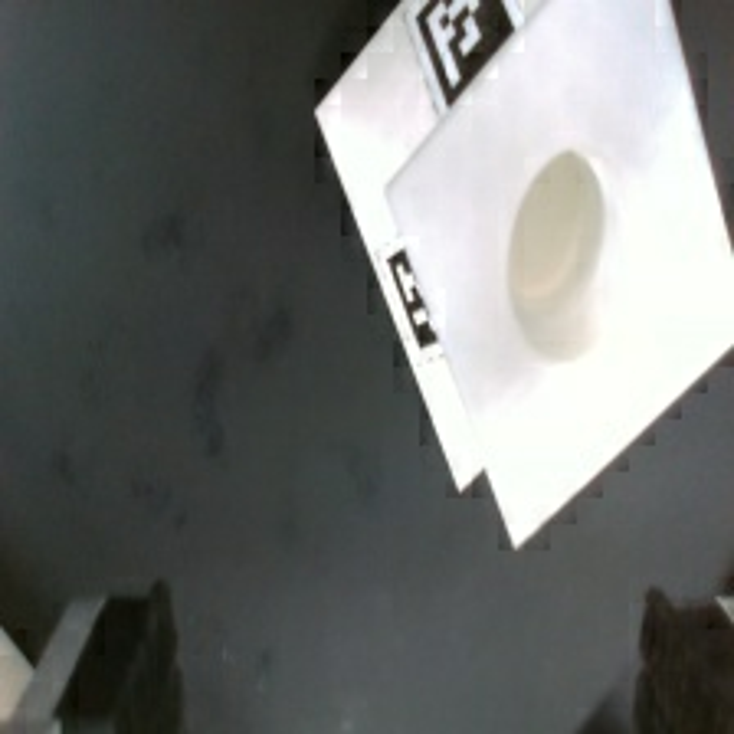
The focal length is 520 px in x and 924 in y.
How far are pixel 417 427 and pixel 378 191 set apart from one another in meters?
0.052

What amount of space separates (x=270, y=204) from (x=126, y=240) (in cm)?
4.9

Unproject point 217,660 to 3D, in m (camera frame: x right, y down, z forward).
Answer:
(-0.061, 0.066, 0.204)

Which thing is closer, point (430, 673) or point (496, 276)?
point (496, 276)

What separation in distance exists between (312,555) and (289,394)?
3.7cm

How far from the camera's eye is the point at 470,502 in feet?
0.623

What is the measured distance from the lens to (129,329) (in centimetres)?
17.8

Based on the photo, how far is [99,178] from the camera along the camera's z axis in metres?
0.168

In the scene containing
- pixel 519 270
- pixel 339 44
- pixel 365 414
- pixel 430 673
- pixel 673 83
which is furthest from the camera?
pixel 430 673

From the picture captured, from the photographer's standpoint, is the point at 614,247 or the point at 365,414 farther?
the point at 365,414

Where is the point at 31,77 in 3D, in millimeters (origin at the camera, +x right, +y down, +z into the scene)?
(-107, -50, 163)

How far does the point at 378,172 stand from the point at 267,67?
0.131ft

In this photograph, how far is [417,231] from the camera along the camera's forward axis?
0.105 m

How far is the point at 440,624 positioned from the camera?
0.656 feet

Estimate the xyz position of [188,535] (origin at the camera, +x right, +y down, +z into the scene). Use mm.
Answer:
(-69, 37, 194)

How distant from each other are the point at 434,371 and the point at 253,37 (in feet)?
0.269

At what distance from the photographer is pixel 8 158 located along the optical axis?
0.167 m

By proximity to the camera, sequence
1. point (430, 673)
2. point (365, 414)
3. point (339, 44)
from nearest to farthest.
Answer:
point (339, 44) → point (365, 414) → point (430, 673)

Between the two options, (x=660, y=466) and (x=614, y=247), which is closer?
(x=614, y=247)

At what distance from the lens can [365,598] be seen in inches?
7.79

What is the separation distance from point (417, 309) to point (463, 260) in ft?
0.193

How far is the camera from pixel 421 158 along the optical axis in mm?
103

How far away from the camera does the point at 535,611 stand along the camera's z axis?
19.9 centimetres
